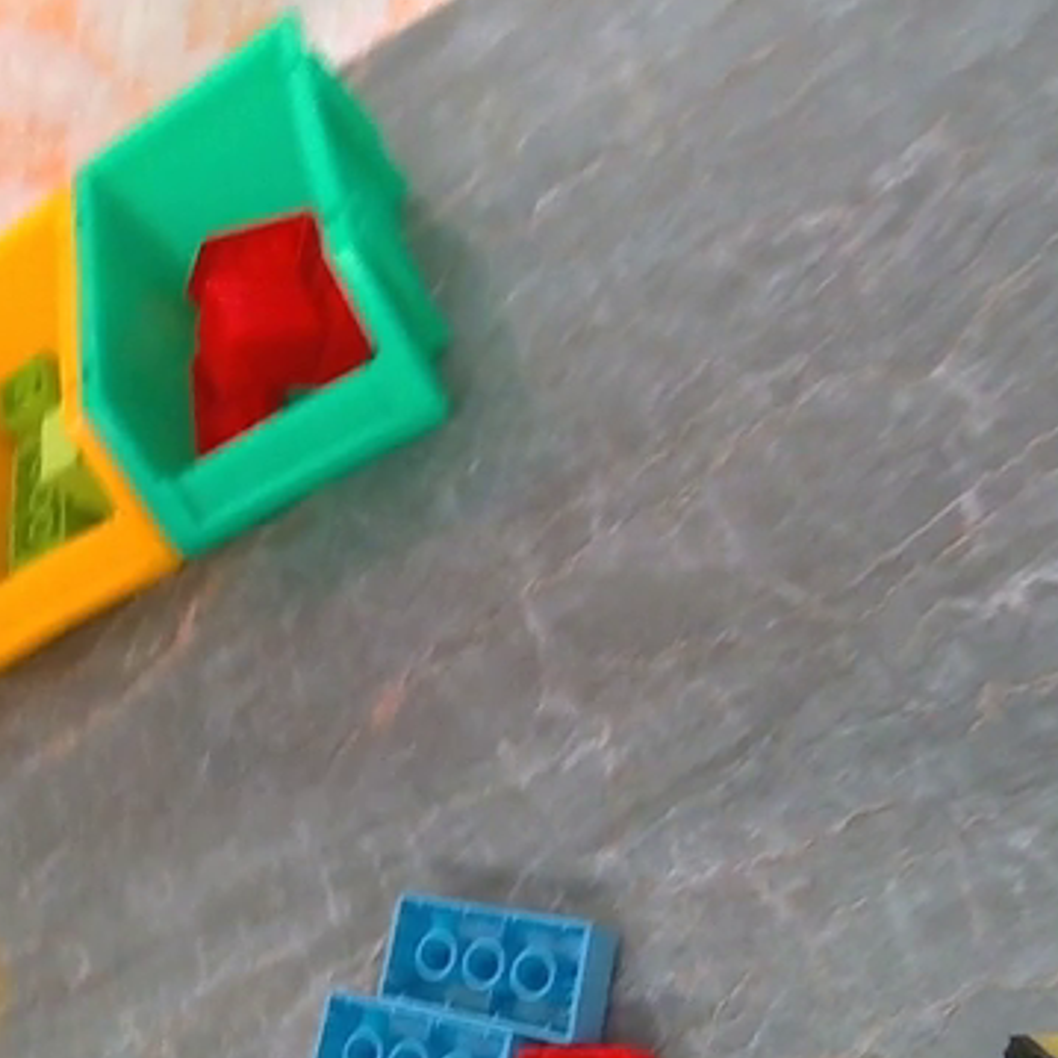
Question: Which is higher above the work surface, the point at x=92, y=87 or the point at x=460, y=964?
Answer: the point at x=92, y=87

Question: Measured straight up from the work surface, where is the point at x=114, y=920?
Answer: 0.0 cm

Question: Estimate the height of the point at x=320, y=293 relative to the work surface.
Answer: 3.4 cm

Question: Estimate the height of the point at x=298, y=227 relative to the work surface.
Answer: 2.5 cm

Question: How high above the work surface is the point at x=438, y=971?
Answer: 1.6 cm

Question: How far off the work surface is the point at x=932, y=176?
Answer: 0.0 cm

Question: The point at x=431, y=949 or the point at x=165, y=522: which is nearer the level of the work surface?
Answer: the point at x=431, y=949

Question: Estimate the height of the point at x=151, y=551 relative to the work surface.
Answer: 3.5 cm

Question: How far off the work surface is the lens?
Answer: 31.3 cm

